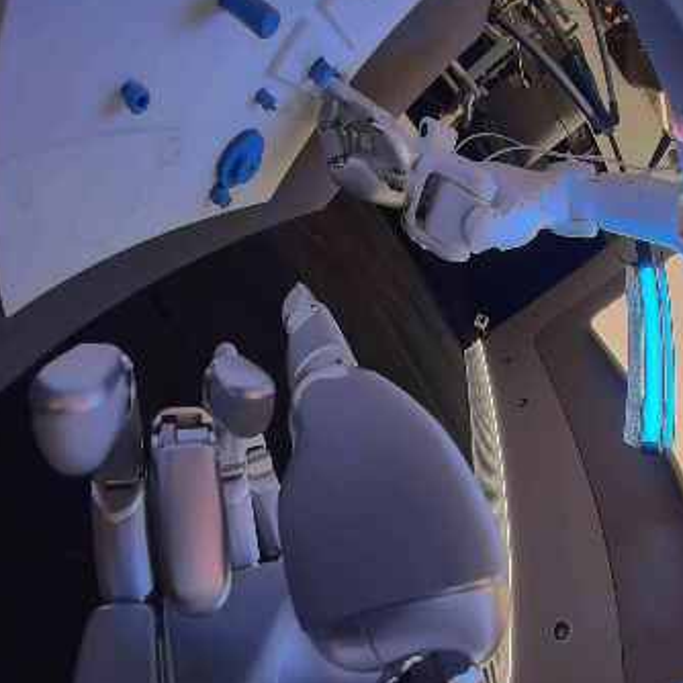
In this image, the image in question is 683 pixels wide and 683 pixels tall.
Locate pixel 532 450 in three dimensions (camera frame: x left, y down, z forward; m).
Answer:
(-1.495, 0.605, 1.792)

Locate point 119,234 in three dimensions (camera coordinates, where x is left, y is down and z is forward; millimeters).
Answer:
(196, -87, 195)

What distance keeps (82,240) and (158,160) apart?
0.267 feet

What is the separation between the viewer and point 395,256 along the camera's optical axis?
2317 millimetres

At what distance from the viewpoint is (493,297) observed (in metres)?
2.773

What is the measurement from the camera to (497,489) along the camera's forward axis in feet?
5.833

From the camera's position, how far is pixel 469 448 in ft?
6.901

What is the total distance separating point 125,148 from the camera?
0.471ft

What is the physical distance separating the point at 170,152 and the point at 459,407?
2.381 m

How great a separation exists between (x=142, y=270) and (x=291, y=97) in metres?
0.241

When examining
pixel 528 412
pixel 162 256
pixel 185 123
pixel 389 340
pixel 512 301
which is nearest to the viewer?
pixel 185 123

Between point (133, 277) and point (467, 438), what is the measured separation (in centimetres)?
238.8

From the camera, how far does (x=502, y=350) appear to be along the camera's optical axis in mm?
2650

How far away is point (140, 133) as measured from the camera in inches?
5.79

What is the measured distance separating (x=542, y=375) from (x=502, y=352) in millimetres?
535

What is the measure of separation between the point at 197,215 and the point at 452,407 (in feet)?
7.009

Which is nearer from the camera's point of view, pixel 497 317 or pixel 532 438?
pixel 532 438

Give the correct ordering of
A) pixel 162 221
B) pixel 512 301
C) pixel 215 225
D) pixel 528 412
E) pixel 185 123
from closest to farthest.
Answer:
pixel 185 123
pixel 162 221
pixel 215 225
pixel 528 412
pixel 512 301

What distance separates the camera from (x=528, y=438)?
6.170 feet

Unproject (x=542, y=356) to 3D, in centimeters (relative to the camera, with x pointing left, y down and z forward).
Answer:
(-188.9, 4.5, 223.9)

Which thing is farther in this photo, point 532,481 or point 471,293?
point 471,293

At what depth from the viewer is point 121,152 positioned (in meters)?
0.143

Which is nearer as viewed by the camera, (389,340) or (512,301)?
(389,340)
